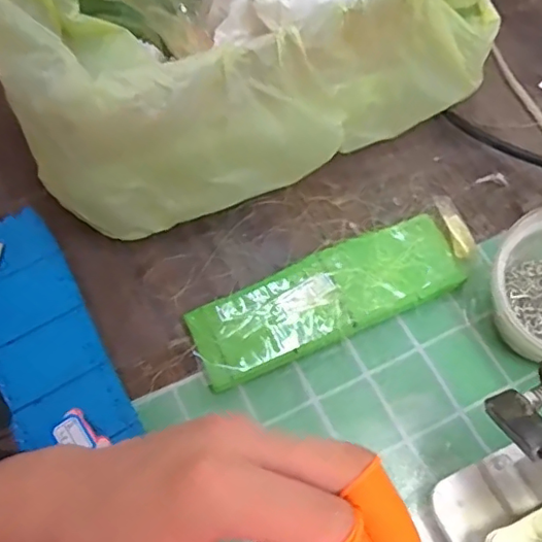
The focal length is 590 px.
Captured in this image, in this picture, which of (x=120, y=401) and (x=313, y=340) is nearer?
(x=120, y=401)

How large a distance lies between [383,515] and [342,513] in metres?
0.019

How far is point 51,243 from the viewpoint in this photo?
382mm

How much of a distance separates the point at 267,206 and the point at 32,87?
16.4 centimetres

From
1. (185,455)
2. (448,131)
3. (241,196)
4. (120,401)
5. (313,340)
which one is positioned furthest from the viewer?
(448,131)

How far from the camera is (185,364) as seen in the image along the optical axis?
0.371m

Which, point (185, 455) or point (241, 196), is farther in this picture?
point (241, 196)

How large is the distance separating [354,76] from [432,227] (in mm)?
109

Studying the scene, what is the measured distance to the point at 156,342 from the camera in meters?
0.377

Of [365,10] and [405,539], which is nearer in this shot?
[405,539]

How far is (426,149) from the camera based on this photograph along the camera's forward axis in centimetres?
44.8

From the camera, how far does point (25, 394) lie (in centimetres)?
33.8

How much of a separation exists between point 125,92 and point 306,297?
0.160 meters

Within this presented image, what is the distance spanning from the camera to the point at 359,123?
406mm

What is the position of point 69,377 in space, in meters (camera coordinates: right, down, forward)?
(-0.120, 0.064, 0.342)

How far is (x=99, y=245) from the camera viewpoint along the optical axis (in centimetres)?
41.4

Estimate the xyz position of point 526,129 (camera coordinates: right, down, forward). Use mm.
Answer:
(185, -100, 455)

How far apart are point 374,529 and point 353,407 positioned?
0.524 feet

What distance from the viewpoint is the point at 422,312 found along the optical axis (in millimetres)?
387

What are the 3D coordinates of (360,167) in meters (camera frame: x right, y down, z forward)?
(0.064, -0.072, 0.445)

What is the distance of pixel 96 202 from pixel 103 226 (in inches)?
0.99

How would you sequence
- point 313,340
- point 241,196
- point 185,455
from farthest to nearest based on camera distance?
point 241,196 > point 313,340 > point 185,455

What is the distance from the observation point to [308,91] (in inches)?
14.81
